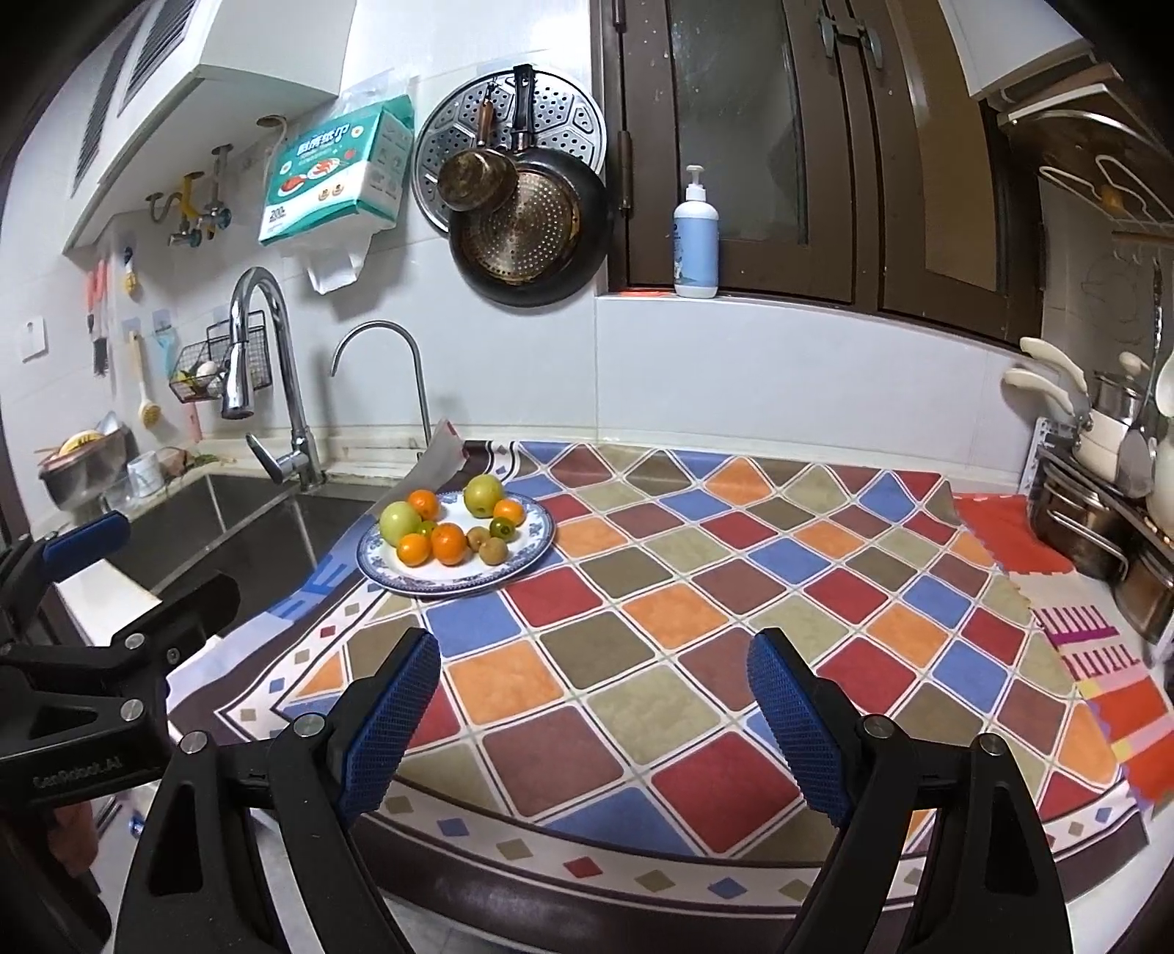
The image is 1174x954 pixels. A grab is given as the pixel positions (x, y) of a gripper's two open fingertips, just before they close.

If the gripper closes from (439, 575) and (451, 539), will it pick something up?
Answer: Yes

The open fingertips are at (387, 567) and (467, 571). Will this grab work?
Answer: No

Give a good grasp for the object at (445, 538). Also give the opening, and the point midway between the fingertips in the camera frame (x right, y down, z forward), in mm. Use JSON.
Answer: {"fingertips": [[394, 557], [472, 559]], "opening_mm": 87, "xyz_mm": [-164, 55, 436]}

